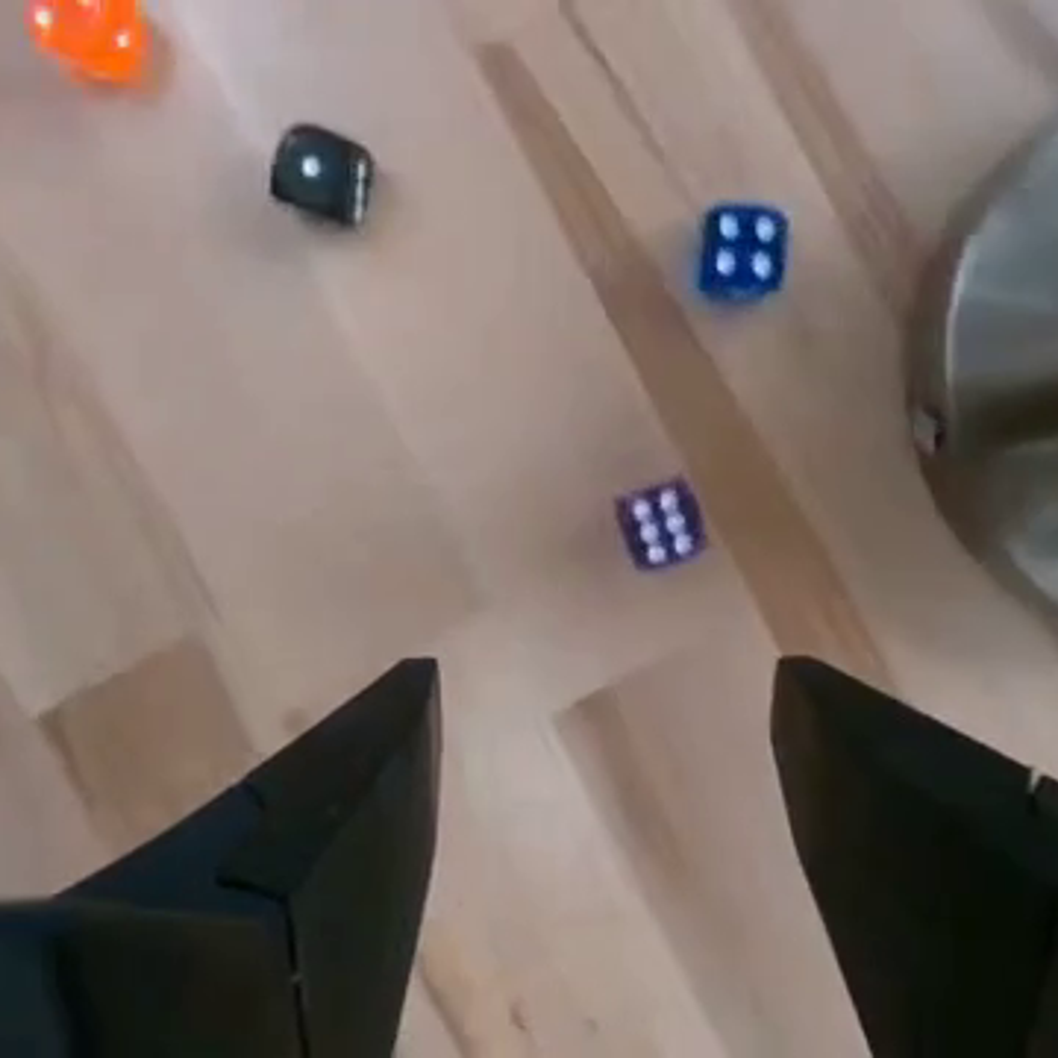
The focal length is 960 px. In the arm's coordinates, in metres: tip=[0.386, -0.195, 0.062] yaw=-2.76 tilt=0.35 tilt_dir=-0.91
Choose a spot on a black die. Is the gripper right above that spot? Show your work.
Black die: at (324, 163)
Where the gripper would land: (626, 620)
Gap right in the image ≈ -0.051 m
Gap up in the image ≈ 0.079 m
Image right, in the arm's axes = (cos(yaw), sin(yaw)) = (cos(-2.76), sin(-2.76)) = (-0.928, -0.372)
Image up, in the arm's axes = (-sin(yaw), cos(yaw)) = (0.372, -0.928)
Move = gap right · image right + gap up · image up = -0.051 · (-0.928, -0.372) + 0.079 · (0.372, -0.928) = (0.077, -0.054) m
Target = tip + move = (0.386, -0.195) + (0.077, -0.054) = (0.463, -0.249) m
Length of the move = √(0.077² + (-0.054)²) = 0.094 m
Lined up (within 0.02 m)? 0.094 ≥ 0.02, so no
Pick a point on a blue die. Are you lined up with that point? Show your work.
Blue die: at (742, 230)
Where the gripper would land: (626, 620)
Gap right in the image ≈ 0.019 m
Gap up in the image ≈ 0.067 m
Image right, in the arm's axes = (cos(yaw), sin(yaw)) = (cos(-2.76), sin(-2.76)) = (-0.928, -0.372)
Image up, in the arm's axes = (-sin(yaw), cos(yaw)) = (0.372, -0.928)
Move = gap right · image right + gap up · image up = 0.019 · (-0.928, -0.372) + 0.067 · (0.372, -0.928) = (0.007, -0.069) m
Target = tip + move = (0.386, -0.195) + (0.007, -0.069) = (0.393, -0.264) m
Length of the move = √(0.007² + (-0.069)²) = 0.069 m
Lined up (within 0.02 m)? 0.069 ≥ 0.02, so no
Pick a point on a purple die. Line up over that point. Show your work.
Purple die: at (659, 512)
Where the gripper would land: (626, 620)
Gap right in the image ≈ 0.006 m
Gap up in the image ≈ 0.019 m
Image right, in the arm's axes = (cos(yaw), sin(yaw)) = (cos(-2.76), sin(-2.76)) = (-0.928, -0.372)
Image up, in the arm's axes = (-sin(yaw), cos(yaw)) = (0.372, -0.928)
Move = gap right · image right + gap up · image up = 0.006 · (-0.928, -0.372) + 0.019 · (0.372, -0.928) = (0.001, -0.020) m
Target = tip + move = (0.386, -0.195) + (0.001, -0.020) = (0.387, -0.215) m
Length of the move = √(0.001² + (-0.020)²) = 0.02002 m
Lined up to begin with (within 0.02 m)? 0.02002 ≥ 0.02, so no
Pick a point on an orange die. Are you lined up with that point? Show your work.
Orange die: at (95, 48)
Where the gripper would land: (626, 620)
Gap right in the image ≈ -0.093 m
Gap up in the image ≈ 0.100 m
Image right, in the arm's axes = (cos(yaw), sin(yaw)) = (cos(-2.76), sin(-2.76)) = (-0.928, -0.372)
Image up, in the arm's axes = (-sin(yaw), cos(yaw)) = (0.372, -0.928)
Move = gap right · image right + gap up · image up = -0.093 · (-0.928, -0.372) + 0.100 · (0.372, -0.928) = (0.124, -0.058) m
Target = tip + move = (0.386, -0.195) + (0.124, -0.058) = (0.510, -0.253) m
Length of the move = √(0.124² + (-0.058)²) = 0.137 m
Lined up (within 0.02 m)? 0.137 ≥ 0.02, so no
